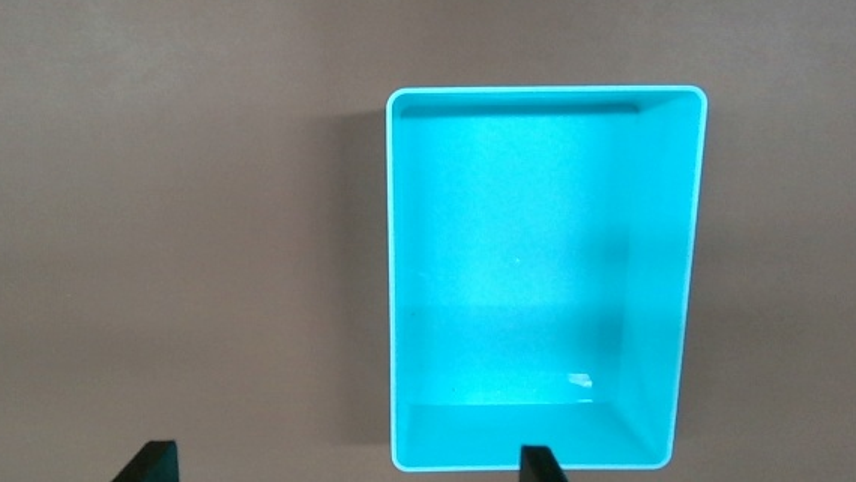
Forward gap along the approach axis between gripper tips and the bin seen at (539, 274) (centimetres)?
Approx. 39.1 centimetres.

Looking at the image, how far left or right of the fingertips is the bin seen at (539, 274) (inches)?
6.1 inches to the right to line up with the bin seen at (539, 274).

